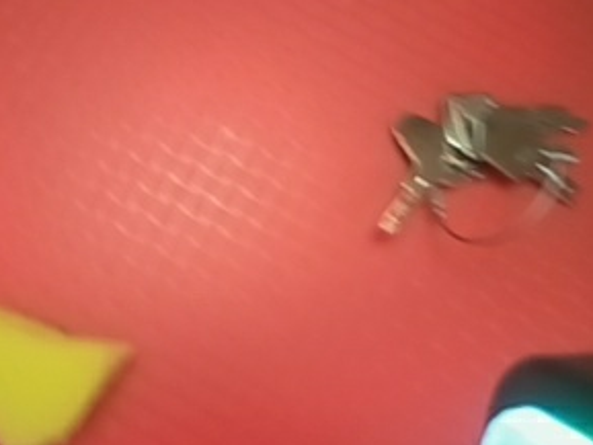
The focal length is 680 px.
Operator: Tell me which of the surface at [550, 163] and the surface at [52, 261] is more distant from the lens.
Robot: The surface at [550, 163].
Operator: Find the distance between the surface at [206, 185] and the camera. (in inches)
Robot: Around 9.5 in.
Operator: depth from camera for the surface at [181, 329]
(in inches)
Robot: Around 9.1 in.
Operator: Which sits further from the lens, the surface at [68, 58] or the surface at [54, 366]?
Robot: The surface at [68, 58].
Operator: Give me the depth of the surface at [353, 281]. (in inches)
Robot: Around 9.6 in.
